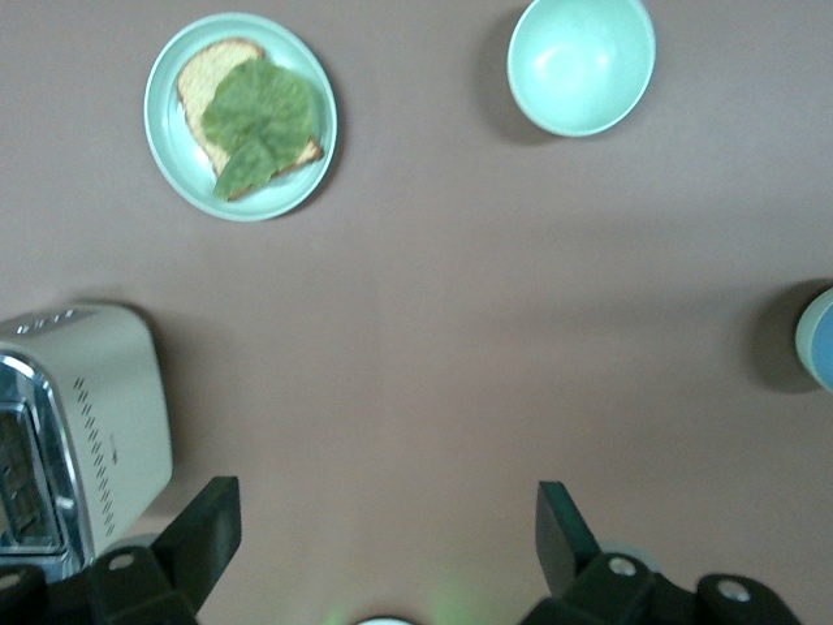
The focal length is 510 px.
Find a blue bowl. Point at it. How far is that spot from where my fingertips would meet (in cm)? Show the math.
Where the fingertips would meet: pixel (389, 508), depth ≈ 16.4 cm
Blue bowl: pixel (582, 55), depth ≈ 50.4 cm
Forward = object depth - fingertip depth = 50.4 - 16.4 = 34.0 cm
Right of the fingertips ≈ 17.3 cm
Down from the fingertips ≈ -32.7 cm
Distance = √(forward² + right² + down²) = √(34.0² + 17.3² + (-32.7)²) = 50.2 cm
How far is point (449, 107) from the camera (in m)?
0.529
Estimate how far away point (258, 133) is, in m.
0.508
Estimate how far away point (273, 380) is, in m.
0.614
